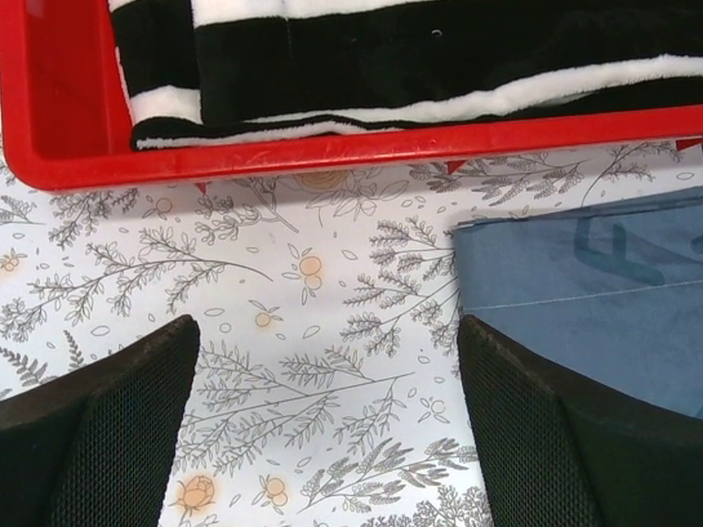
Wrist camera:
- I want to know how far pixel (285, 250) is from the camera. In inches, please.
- Around 11.9in.
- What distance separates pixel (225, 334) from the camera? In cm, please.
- 29.5cm from the camera.
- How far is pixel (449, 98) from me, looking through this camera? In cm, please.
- Depth: 27.0cm.
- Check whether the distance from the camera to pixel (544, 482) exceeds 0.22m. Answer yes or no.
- No
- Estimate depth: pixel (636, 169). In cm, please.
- It's 32.5cm away.
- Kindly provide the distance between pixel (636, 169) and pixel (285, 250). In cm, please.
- Looks like 22.6cm.
